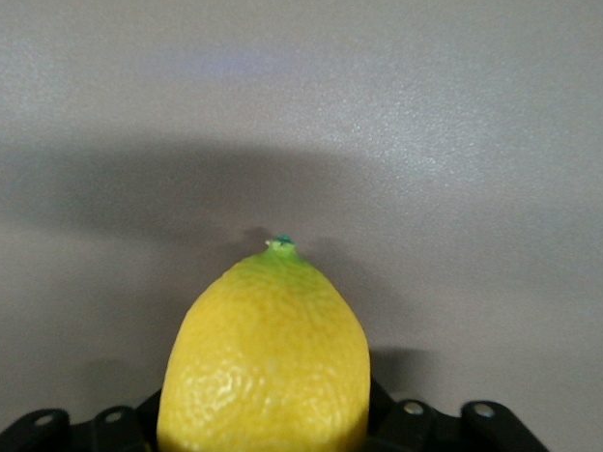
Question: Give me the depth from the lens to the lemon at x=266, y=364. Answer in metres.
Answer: 0.084 metres.

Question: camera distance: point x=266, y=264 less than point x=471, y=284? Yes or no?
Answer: Yes.

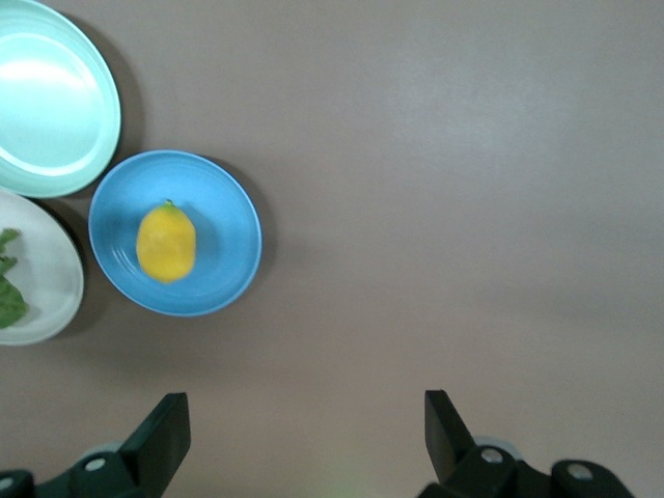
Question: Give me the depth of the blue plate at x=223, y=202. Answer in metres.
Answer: 0.464 metres.

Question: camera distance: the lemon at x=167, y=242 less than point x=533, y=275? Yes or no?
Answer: Yes.

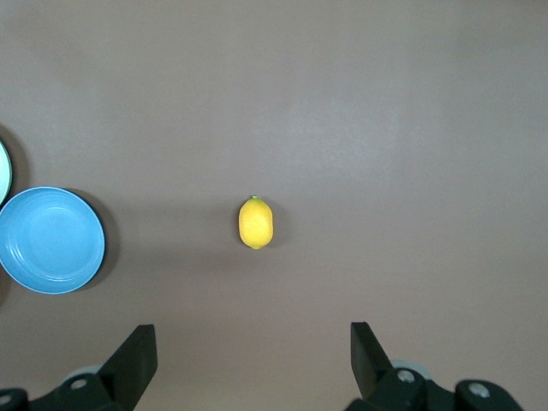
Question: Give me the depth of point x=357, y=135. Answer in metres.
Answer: 0.594 metres.

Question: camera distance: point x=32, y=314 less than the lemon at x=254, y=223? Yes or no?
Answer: No.

